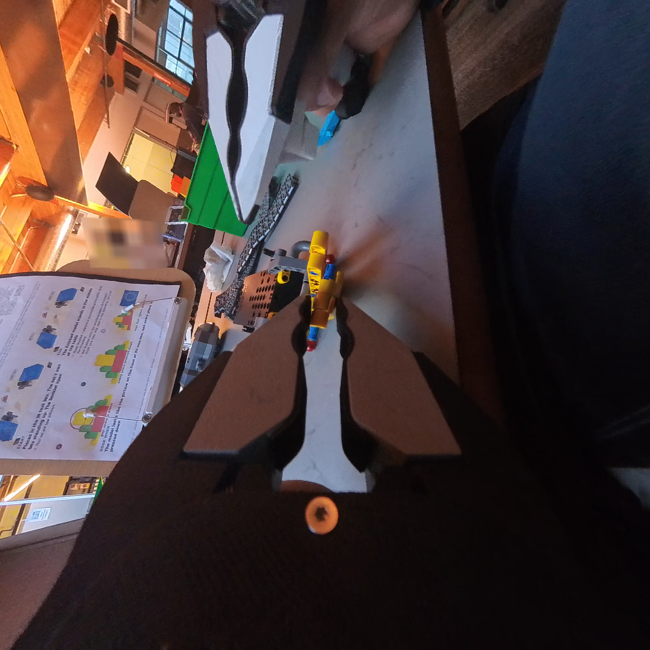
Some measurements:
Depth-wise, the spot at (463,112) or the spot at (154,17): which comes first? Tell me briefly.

That's the spot at (463,112).

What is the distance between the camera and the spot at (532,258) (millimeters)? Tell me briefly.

It's 103 mm away.

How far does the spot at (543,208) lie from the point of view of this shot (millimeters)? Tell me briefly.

It's about 99 mm away.

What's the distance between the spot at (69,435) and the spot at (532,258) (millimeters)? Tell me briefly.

They're about 553 mm apart.

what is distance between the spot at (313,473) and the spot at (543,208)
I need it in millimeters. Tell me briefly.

Estimated: 173 mm.

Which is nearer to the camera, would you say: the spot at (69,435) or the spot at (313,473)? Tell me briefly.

The spot at (313,473), I think.

